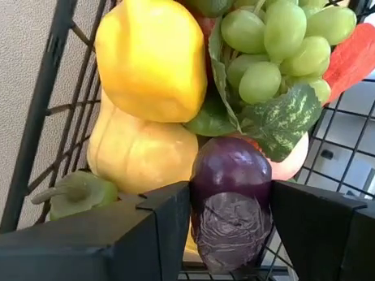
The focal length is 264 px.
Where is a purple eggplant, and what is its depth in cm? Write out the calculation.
Pixel: (231, 213)
Edges: (229, 138), (233, 273)
Apparent size = √((233 − 229)² + (273 − 138)²) = 135 px
Physical size ≈ 5.3 cm
Distance = focal length × physical size ÷ apparent size = 264 × 5.3 ÷ 135 = 10.4 cm
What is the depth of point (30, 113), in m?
0.086
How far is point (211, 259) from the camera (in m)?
0.099
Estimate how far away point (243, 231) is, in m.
0.098
